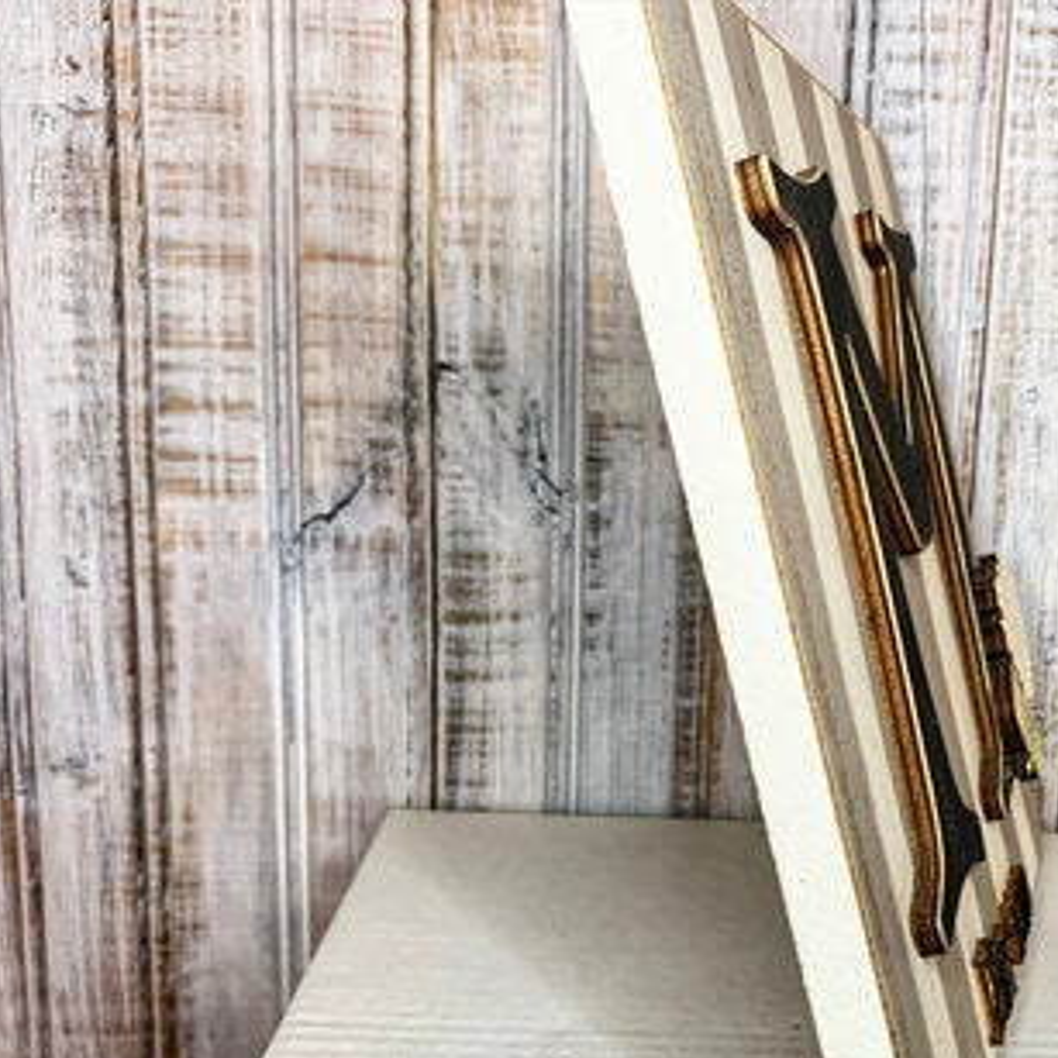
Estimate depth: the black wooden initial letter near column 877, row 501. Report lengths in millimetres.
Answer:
366 mm.
